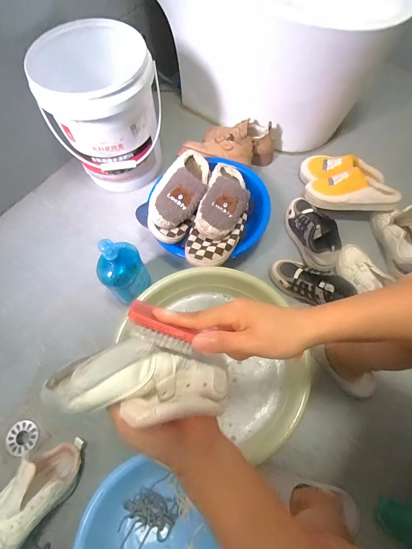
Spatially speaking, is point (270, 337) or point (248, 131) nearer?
point (270, 337)

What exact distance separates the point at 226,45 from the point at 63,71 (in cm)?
47.1

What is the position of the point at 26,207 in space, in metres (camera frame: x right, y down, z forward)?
(-0.585, -0.218, 0.958)

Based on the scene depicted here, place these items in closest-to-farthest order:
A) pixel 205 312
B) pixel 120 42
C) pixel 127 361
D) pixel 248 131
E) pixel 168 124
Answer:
1. pixel 127 361
2. pixel 205 312
3. pixel 120 42
4. pixel 248 131
5. pixel 168 124

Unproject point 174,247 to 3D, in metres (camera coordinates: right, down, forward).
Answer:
(-0.083, -0.070, 0.773)

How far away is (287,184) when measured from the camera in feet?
3.098

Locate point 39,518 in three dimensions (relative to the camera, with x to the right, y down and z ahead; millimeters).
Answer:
(-294, 432, 521)

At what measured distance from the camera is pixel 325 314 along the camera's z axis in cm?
28.9

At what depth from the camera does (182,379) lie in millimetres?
308

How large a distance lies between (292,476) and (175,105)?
3.883 feet

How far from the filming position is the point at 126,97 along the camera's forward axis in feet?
2.246

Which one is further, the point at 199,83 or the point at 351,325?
the point at 199,83

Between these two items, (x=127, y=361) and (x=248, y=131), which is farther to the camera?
(x=248, y=131)

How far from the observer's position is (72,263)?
0.889 metres

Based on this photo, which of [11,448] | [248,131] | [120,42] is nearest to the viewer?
[11,448]

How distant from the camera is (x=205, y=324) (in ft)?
0.969

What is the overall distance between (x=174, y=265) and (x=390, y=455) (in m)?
0.703

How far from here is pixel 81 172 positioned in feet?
3.249

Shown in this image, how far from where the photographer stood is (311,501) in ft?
1.727

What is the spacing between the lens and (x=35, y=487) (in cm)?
56.2

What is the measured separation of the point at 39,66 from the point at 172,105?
17.00 inches

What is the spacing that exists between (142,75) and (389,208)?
0.715 metres

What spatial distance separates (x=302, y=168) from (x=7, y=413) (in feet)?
3.453
